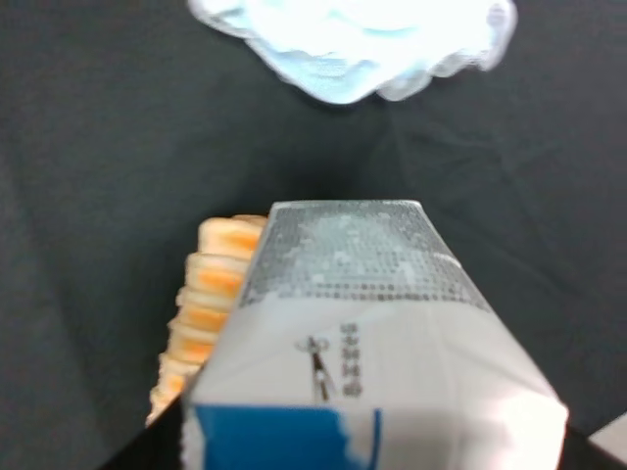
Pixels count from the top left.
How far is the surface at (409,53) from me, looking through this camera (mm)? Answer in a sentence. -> The surface at (409,53) sits 327 mm from the camera.
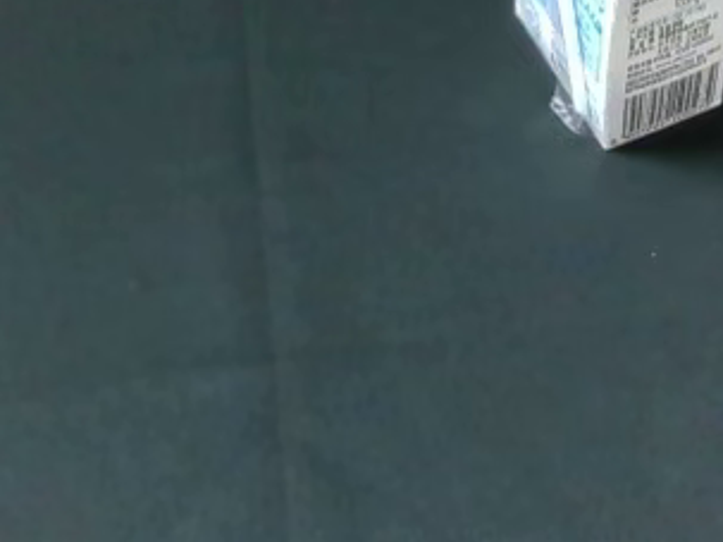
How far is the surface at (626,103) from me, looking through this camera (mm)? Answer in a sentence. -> The surface at (626,103) sits 422 mm from the camera.
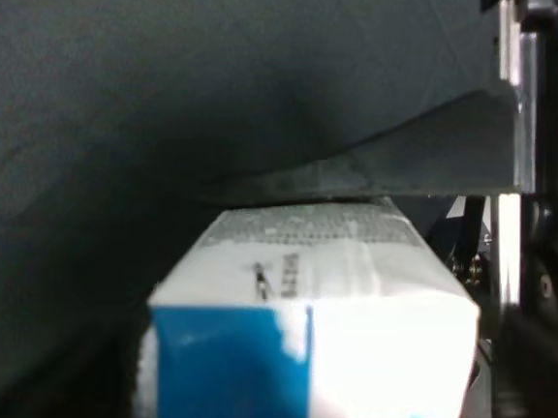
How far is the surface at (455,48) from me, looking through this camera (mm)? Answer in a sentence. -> The surface at (455,48) sits 519 mm from the camera.
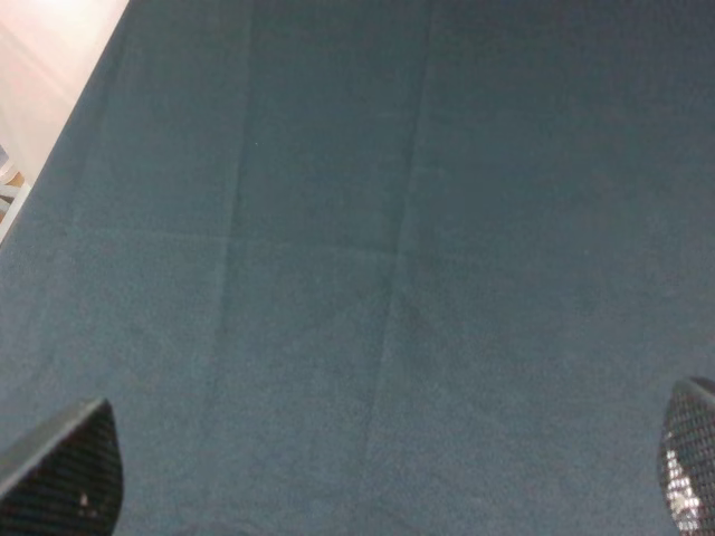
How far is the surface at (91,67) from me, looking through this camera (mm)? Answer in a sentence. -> The surface at (91,67) sits 546 mm from the camera.
